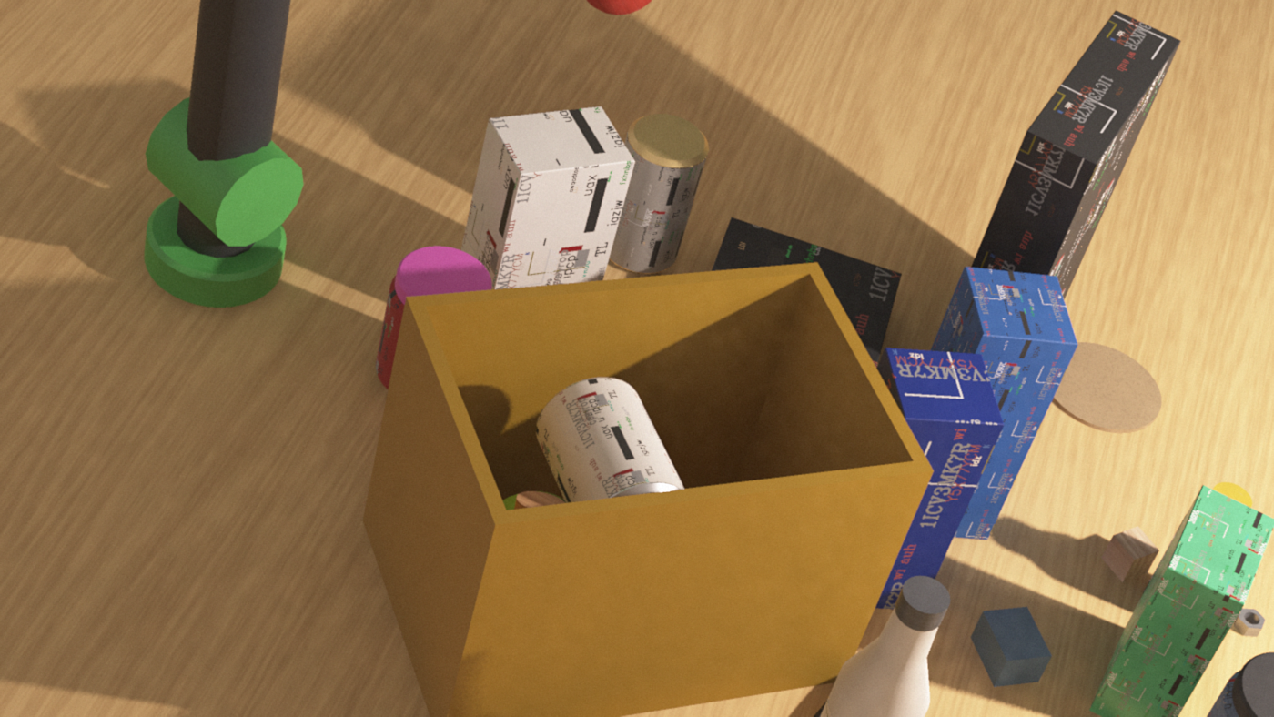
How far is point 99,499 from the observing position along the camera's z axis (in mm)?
1670

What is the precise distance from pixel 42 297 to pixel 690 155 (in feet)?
1.677

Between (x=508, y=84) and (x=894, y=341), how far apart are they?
42.1cm

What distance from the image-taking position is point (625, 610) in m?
1.541

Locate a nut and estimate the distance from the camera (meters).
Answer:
(1252, 619), 1.818 meters

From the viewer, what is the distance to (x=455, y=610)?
1.521m

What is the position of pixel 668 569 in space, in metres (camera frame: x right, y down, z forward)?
(0.020, 0.134, 1.524)

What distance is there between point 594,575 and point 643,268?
499mm

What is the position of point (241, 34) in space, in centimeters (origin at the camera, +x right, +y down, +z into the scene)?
(-27.7, -22.8, 167.7)

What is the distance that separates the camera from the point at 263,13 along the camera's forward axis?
1.670 meters

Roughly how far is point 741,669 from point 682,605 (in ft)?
0.336

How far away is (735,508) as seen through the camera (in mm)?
1501

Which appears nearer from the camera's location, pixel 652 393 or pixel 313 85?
pixel 652 393

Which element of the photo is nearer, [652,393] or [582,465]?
[582,465]

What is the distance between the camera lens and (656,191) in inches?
74.71

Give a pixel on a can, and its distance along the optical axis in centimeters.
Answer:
[658, 192], 189.8 centimeters

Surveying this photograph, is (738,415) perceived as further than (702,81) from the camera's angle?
No

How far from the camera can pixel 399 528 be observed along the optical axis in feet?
5.318

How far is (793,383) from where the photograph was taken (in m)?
1.702
